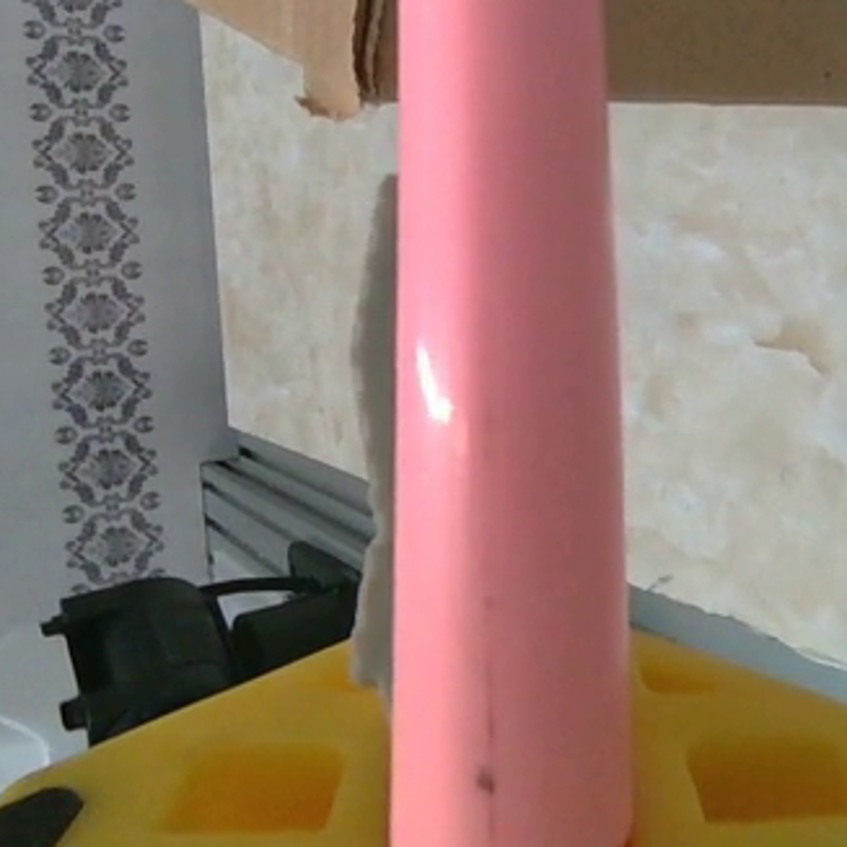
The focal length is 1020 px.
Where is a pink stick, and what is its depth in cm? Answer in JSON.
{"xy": [514, 700], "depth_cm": 5.4}
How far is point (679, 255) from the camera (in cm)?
30.9
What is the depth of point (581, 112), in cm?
6.1
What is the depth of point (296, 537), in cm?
62.7
